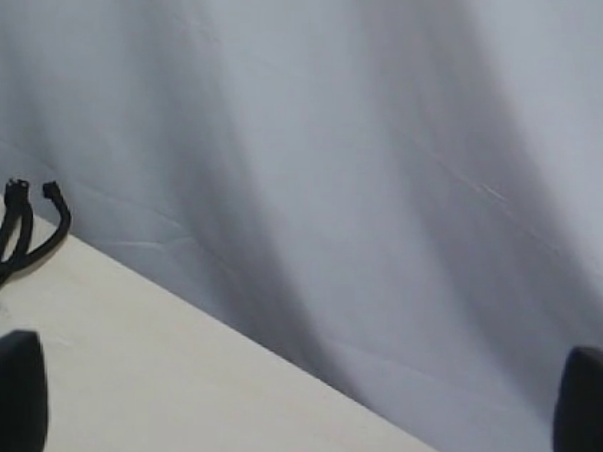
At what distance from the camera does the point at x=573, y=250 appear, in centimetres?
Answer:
71.1 cm.
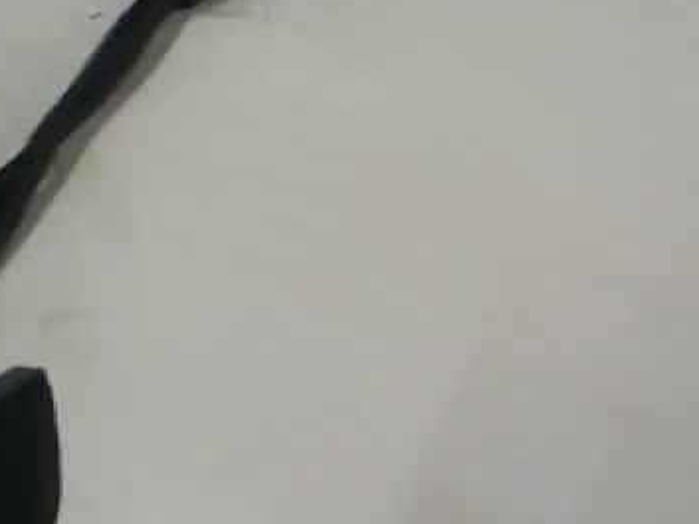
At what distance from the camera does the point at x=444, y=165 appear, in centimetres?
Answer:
35.4 cm.
